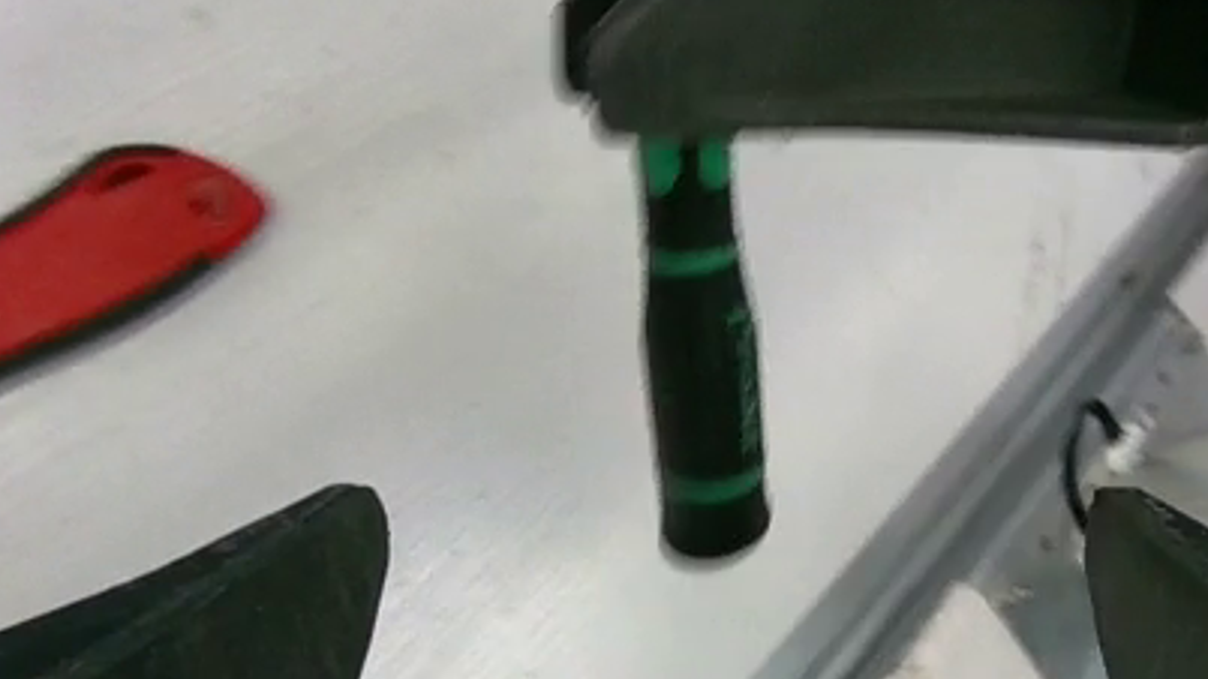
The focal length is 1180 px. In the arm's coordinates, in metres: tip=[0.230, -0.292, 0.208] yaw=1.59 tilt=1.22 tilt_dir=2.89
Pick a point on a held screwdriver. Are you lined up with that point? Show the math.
Held screwdriver: pixel (701, 353)
Spot straight below the gripper: (680, 521)
Offset right in the picture ≈ -0.003 m
Offset up in the picture ≈ 0.021 m
Picture right, in the arm's axes = (cos(yaw), sin(yaw)) = (cos(1.59), sin(1.59)) = (-0.019, 1.000)
Picture up, in the arm's axes = (-sin(yaw), cos(yaw)) = (-1.000, -0.019)
Move = offset right * picture right + offset up * picture up = -0.003 * (-0.019, 1.000) + 0.021 * (-1.000, -0.019) = (-0.021, -0.003) m
Target = tip + move = (0.230, -0.292) + (-0.021, -0.003) = (0.209, -0.295) m
Length of the move = sqrt((-0.021)^2 + (-0.003)^2) = 0.021 m
Lined up (within 0.02 m)? 0.021 >= 0.02, so no
